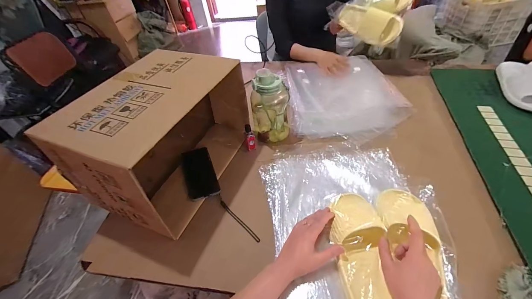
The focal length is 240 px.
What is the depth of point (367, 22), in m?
0.866
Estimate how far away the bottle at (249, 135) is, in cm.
70.2
